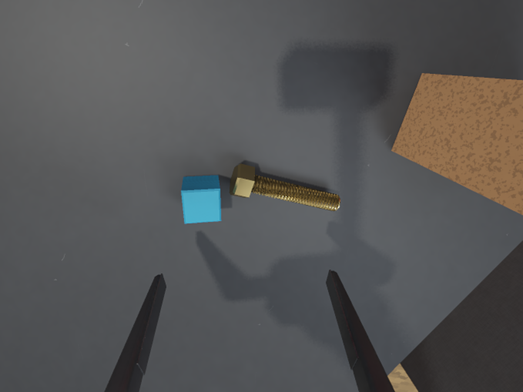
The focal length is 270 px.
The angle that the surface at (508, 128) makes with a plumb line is 0 deg.
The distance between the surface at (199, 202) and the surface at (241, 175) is 2.9 centimeters.
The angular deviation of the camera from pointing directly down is 30 deg.
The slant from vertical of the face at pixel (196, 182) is 0 deg.
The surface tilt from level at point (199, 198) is 0 deg.
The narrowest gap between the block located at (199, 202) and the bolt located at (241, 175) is 0.6 centimeters.
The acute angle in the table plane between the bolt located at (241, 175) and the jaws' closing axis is 19 deg.
